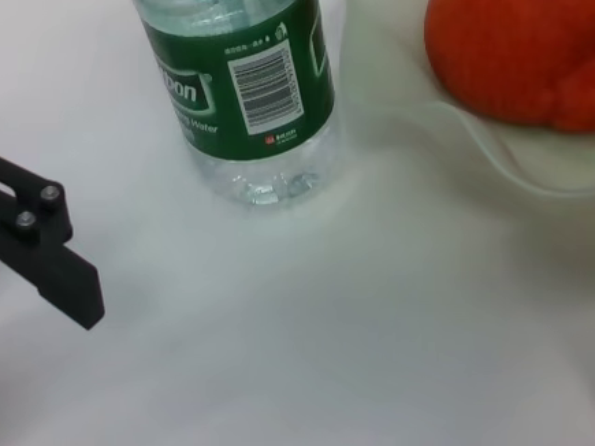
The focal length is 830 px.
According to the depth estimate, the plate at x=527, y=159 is 31.1 cm from the camera.
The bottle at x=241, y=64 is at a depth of 26.7 cm.
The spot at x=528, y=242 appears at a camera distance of 28.7 cm.
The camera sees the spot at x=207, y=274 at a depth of 30.2 cm.
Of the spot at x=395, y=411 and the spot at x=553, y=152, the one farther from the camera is the spot at x=553, y=152.
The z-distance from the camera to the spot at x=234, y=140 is 28.9 cm.
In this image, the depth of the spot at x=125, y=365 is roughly 28.1 cm.
